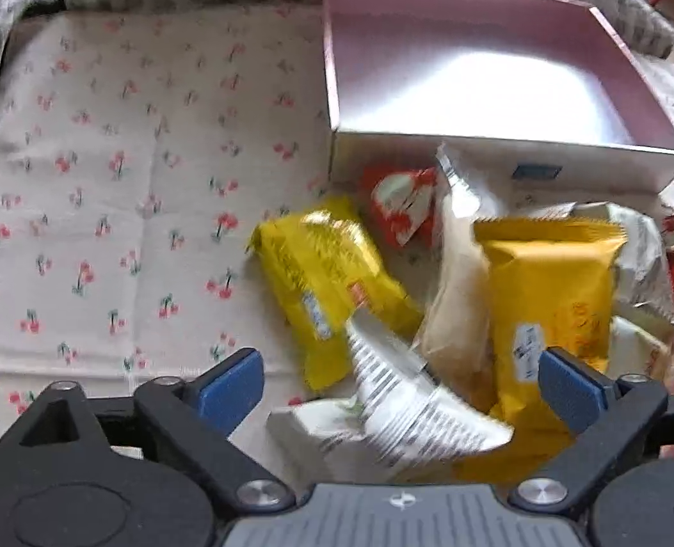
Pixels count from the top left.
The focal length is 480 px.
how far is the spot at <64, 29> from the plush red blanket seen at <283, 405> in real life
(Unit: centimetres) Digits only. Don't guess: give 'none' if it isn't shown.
none
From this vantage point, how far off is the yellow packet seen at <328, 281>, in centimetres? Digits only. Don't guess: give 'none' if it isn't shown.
22.3
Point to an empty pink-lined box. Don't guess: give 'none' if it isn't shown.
<501, 165>
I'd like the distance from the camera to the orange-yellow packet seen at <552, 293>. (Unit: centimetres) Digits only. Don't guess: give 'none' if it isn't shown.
18.1
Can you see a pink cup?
No.
